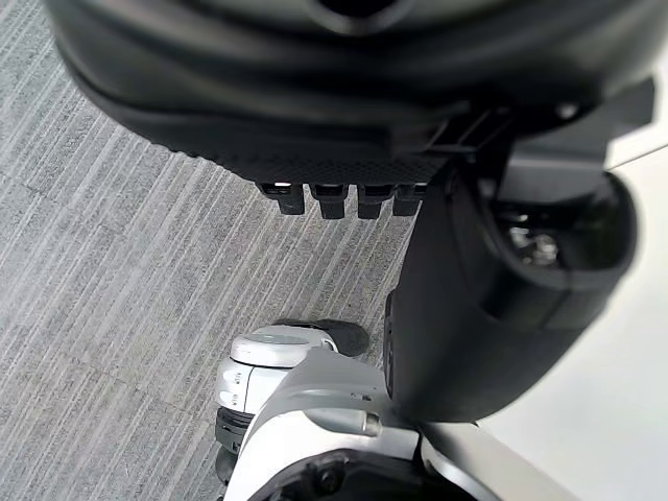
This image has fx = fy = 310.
- Of the two, the surface at (233, 100) and the surface at (582, 359), which is closest to the camera? Format: JSON
- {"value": "surface at (233, 100)"}
- What depth does the camera see the surface at (607, 430) at in inches? Format: JSON
- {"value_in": 10.7}
- I'd like to know which is nearer the camera: the surface at (622, 324) or the surface at (50, 177). Format: JSON
- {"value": "surface at (622, 324)"}
